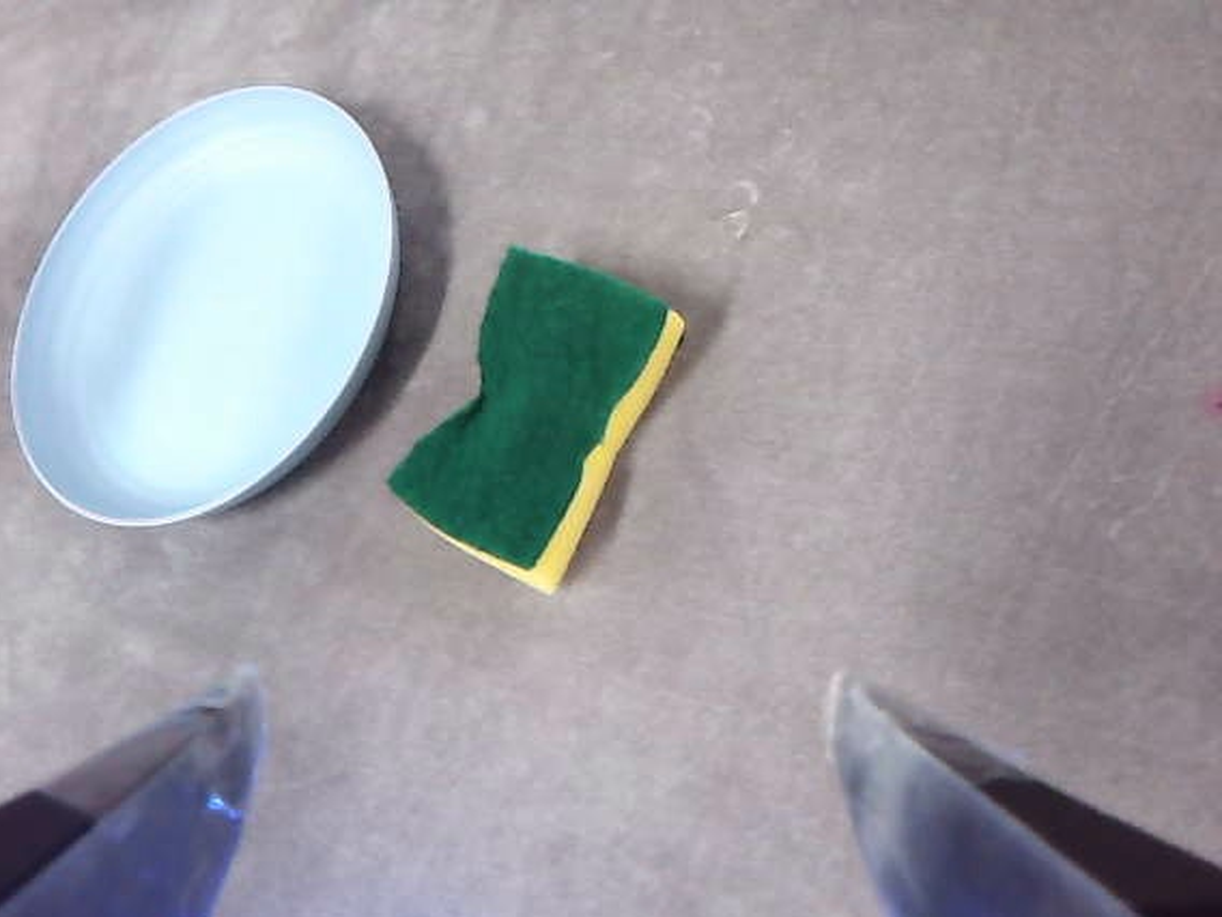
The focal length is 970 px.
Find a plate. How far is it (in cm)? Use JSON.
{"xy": [207, 300], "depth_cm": 43.6}
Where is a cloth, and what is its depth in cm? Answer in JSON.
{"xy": [538, 416], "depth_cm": 31.5}
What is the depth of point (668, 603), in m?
0.32
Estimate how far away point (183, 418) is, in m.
0.42
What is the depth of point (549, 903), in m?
0.30
